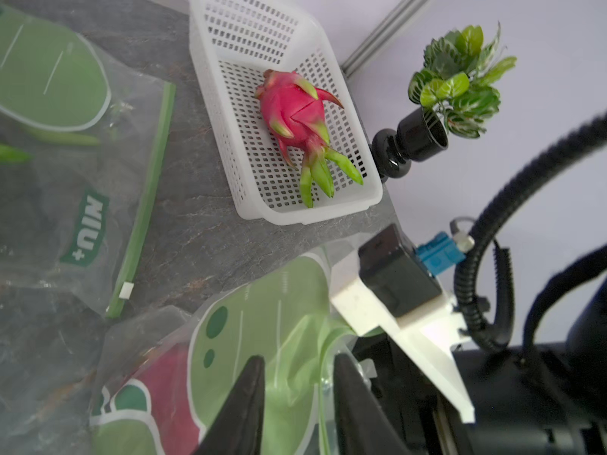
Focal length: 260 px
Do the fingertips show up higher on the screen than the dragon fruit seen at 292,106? no
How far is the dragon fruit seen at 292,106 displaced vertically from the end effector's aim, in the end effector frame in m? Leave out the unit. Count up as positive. 0.062
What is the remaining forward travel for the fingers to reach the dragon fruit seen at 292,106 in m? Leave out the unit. 0.360
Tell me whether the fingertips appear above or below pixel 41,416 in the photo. above
